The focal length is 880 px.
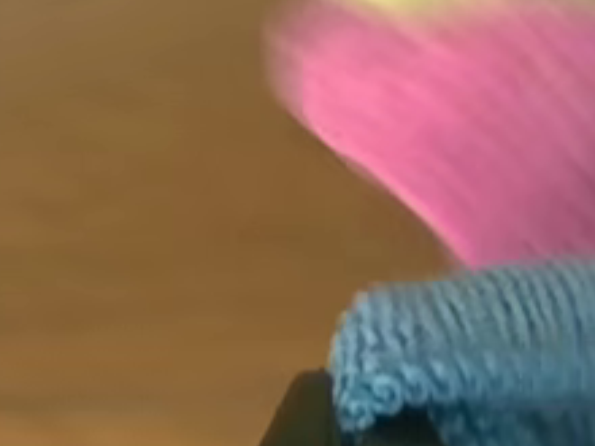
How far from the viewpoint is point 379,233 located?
0.875ft

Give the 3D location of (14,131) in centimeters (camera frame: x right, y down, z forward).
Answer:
(-10.4, -3.4, 32.6)

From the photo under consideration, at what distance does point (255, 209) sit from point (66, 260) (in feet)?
0.218

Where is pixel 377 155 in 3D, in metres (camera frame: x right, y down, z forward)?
(0.025, -0.021, 0.266)

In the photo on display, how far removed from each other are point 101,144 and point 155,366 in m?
0.085

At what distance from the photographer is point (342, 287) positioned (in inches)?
10.36

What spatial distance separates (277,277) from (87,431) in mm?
71

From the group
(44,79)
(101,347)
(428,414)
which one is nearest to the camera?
(428,414)

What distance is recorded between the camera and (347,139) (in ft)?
0.888

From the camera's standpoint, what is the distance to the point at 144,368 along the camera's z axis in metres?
0.273

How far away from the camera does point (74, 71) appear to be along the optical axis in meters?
0.329

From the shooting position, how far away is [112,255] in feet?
0.959

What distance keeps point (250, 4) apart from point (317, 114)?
6.5 centimetres

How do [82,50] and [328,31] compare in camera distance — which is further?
[82,50]

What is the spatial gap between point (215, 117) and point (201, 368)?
8.6 cm

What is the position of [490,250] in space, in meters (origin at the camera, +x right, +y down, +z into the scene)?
(0.052, 0.007, 0.235)

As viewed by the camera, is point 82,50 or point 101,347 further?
point 82,50

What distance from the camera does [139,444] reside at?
0.867 feet

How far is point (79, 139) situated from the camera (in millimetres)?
316

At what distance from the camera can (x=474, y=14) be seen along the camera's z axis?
0.236 meters

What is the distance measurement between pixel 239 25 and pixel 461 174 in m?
0.114

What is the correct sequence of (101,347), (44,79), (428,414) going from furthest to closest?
(44,79) → (101,347) → (428,414)

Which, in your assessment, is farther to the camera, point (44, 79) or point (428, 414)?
point (44, 79)
